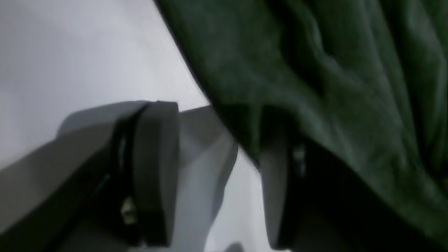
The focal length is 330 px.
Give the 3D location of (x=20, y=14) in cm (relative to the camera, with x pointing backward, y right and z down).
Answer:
(-8.6, -5.2, -2.8)

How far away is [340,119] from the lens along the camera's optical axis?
12.7 cm

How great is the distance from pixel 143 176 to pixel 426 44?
0.122 meters

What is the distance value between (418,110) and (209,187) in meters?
0.096

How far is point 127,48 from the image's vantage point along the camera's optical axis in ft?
0.320

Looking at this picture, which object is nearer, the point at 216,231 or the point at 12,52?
the point at 12,52

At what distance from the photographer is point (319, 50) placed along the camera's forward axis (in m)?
0.118

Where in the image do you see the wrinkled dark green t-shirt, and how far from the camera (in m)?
(402, 59), 0.137 m

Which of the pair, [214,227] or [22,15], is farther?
[214,227]

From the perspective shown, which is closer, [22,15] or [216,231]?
[22,15]

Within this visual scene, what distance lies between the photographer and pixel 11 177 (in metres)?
0.091

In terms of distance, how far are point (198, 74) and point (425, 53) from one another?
0.303 ft

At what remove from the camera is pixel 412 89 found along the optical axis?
0.141 meters

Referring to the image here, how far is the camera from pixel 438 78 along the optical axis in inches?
5.54

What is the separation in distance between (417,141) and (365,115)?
35 millimetres

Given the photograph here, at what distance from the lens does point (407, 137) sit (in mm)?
140

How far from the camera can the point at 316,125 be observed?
0.122m

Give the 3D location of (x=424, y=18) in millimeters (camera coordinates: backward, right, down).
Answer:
(-135, 78, -41)
